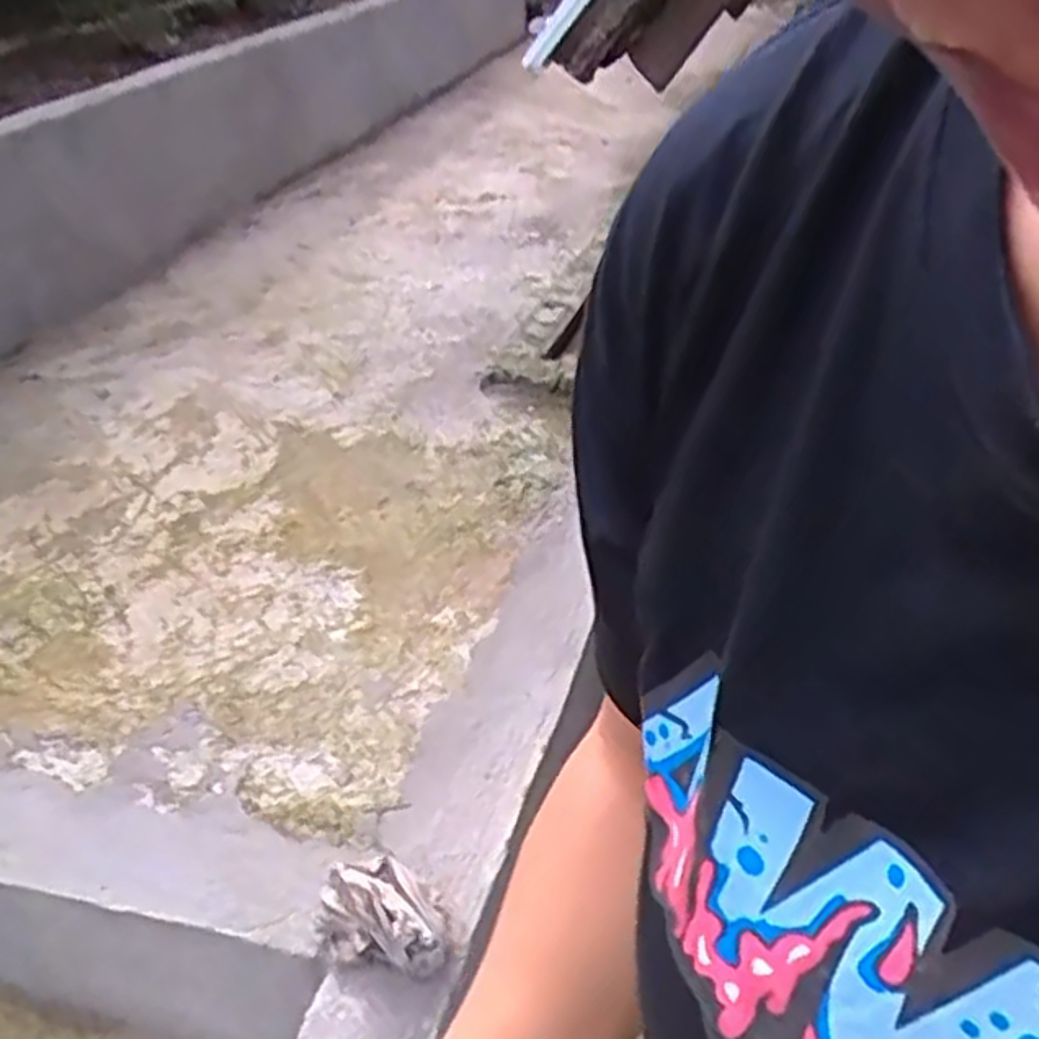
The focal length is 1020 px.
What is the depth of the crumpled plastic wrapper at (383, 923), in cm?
94.7
